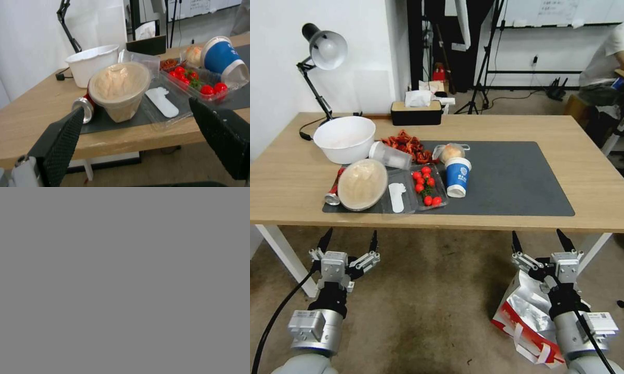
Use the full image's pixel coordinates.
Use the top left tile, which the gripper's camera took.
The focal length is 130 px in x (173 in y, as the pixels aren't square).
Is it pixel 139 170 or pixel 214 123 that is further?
pixel 139 170

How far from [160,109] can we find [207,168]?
97.9 cm

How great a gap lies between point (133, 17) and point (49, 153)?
1053 mm

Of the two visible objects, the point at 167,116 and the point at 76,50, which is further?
the point at 76,50

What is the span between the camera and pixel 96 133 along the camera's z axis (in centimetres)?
27.0

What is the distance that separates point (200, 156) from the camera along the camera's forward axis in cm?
107.1

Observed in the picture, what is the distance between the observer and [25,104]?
1.555 ft

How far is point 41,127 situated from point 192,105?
36.7 cm

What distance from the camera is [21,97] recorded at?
0.53 m

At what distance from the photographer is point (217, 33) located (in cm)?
267.7

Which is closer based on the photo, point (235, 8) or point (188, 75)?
point (188, 75)

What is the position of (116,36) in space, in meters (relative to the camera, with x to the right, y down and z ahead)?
(-0.046, -0.267, 0.750)

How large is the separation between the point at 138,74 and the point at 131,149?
0.15 m

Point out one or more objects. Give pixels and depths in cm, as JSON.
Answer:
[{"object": "tabletop", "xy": [34, 109], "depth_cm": 43.3}]

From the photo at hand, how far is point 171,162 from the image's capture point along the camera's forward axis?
106.9 cm

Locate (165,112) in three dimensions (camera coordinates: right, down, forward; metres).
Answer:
(0.089, 0.027, 0.277)

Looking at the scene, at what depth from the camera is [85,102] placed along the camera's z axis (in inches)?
10.84

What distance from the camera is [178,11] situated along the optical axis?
7.621 ft
